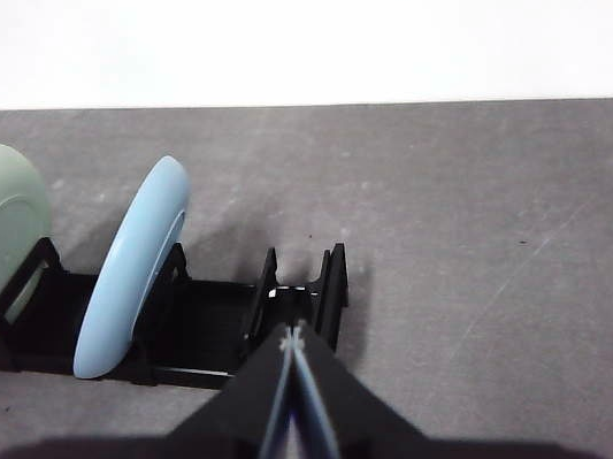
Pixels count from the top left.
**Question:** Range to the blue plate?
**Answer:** 37.0 centimetres.

